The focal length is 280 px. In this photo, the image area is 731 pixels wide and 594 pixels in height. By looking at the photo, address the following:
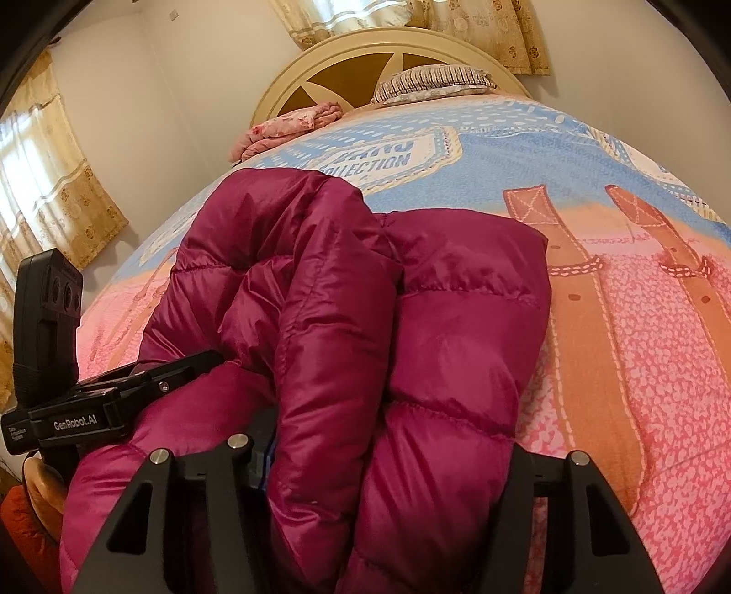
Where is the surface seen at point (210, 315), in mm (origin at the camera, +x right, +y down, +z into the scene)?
(-72, 1, 112)

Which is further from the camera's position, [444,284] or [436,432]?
[444,284]

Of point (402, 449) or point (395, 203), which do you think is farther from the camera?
point (395, 203)

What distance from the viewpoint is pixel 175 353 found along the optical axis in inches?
4.64

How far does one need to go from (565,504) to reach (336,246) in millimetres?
106

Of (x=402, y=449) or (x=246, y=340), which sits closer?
(x=402, y=449)

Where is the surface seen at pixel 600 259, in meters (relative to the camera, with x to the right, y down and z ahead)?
(0.156, -0.035, 0.138)

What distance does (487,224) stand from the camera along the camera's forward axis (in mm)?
106

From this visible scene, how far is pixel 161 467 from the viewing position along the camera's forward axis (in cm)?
5.2

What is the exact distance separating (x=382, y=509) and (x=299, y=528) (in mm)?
22

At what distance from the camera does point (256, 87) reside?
1295 mm

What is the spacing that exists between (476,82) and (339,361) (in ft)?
4.462

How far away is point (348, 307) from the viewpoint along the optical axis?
84mm

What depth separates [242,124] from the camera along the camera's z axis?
1.535m

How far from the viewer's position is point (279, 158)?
2.348ft

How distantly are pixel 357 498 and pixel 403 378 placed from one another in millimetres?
39

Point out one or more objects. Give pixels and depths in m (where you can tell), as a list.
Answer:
- folded pink floral cloth (288, 125): 1.043 m
- cream headboard (347, 54)
- striped pillow (433, 82): 0.908 m

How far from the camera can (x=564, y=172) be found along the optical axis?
23.0 centimetres
